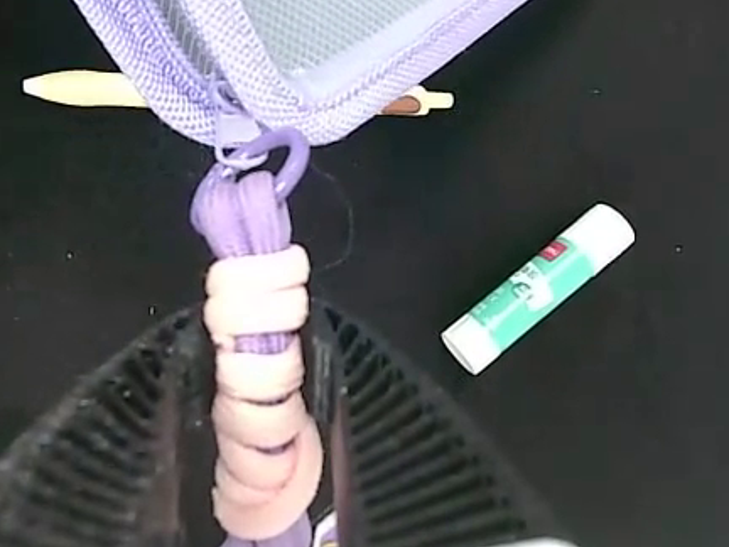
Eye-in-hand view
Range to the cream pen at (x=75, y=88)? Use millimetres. 237
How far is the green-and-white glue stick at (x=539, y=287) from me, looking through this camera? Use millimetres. 307
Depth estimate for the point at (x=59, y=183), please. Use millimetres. 244
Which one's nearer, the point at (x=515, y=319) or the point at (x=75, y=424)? point at (x=75, y=424)
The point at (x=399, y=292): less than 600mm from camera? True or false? True.
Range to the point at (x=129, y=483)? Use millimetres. 93
